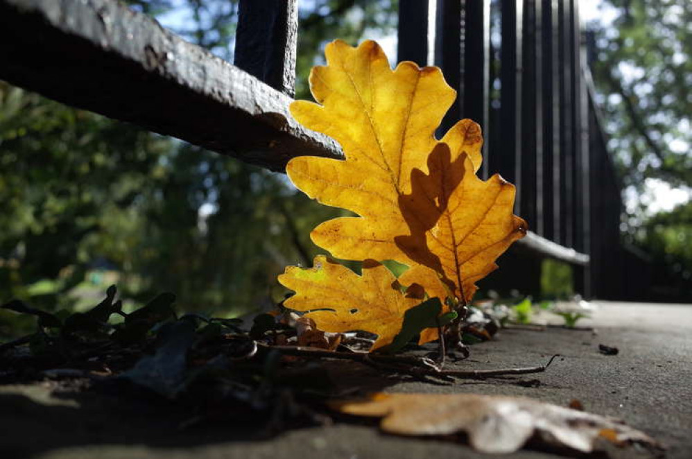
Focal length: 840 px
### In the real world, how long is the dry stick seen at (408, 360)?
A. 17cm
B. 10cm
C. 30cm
B

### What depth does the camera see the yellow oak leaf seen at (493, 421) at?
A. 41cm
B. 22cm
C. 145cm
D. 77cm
B

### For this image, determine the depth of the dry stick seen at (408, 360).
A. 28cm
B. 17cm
A

